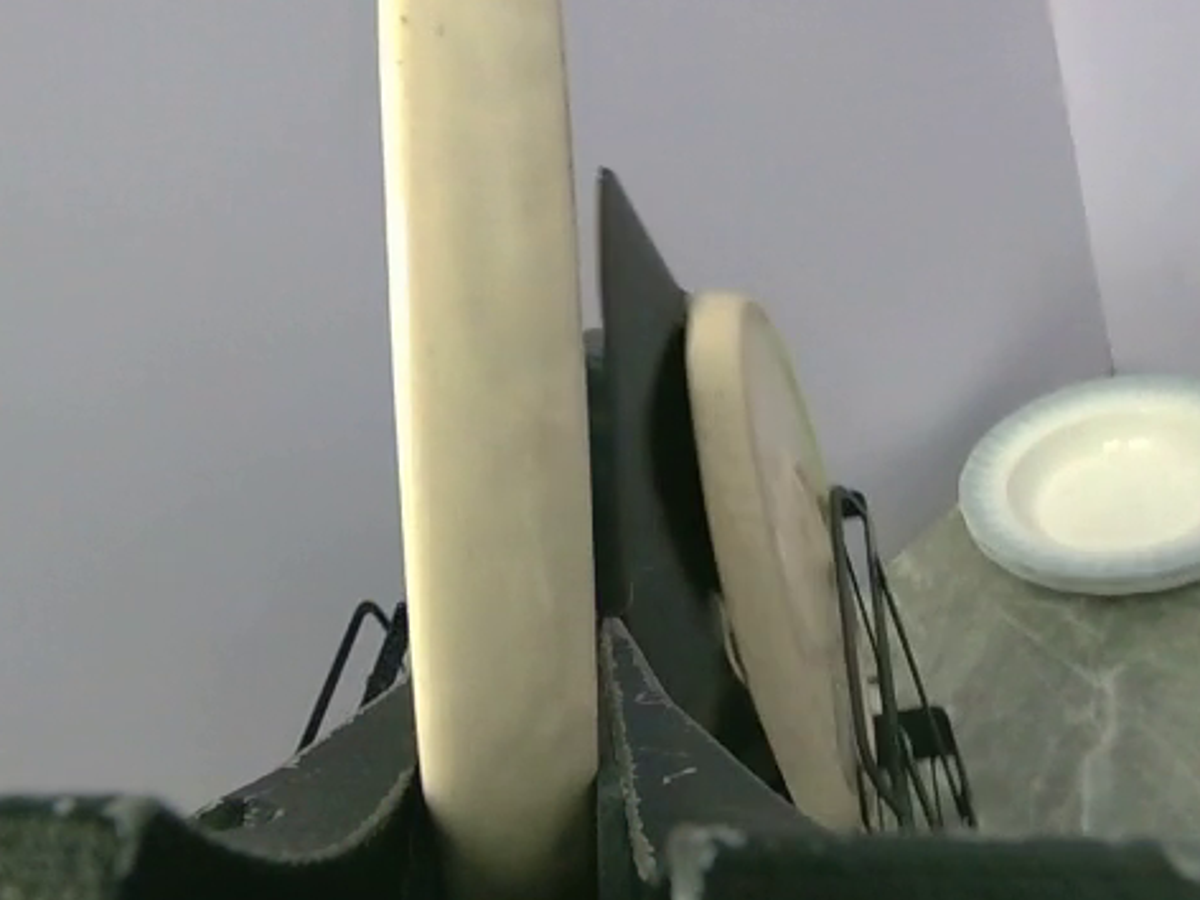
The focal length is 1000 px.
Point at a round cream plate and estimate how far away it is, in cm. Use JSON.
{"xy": [471, 41], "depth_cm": 7.7}
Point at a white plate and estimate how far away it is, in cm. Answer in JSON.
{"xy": [1132, 484], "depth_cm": 69.8}
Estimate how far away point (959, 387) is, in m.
0.770
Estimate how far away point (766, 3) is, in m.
0.587
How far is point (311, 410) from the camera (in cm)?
53.1
